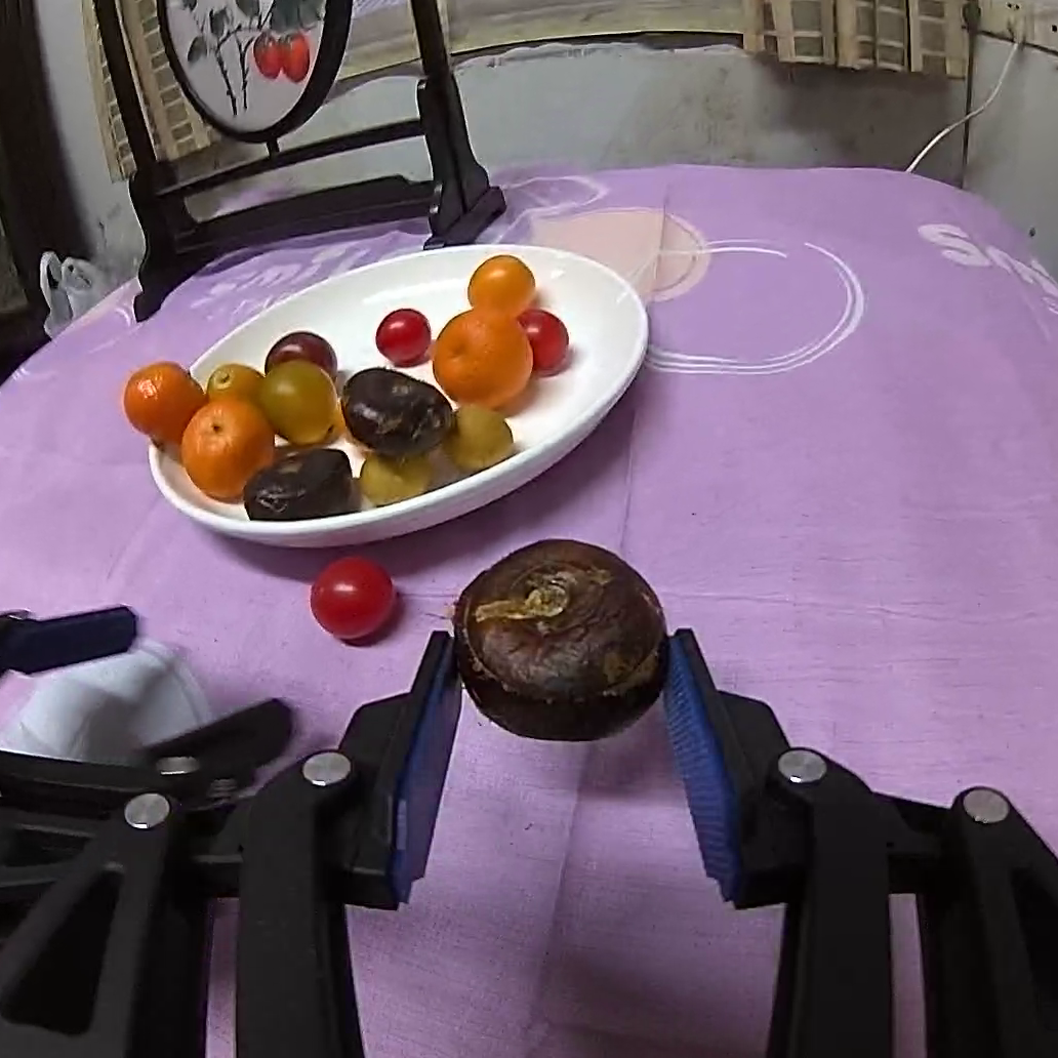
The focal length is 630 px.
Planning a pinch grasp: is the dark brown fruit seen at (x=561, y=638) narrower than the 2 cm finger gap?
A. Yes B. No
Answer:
B
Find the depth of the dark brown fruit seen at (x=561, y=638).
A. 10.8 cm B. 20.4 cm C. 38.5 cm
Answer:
A
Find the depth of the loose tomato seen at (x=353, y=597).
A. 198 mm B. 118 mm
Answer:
A
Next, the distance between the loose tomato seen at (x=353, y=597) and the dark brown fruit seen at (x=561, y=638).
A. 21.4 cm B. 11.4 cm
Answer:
B
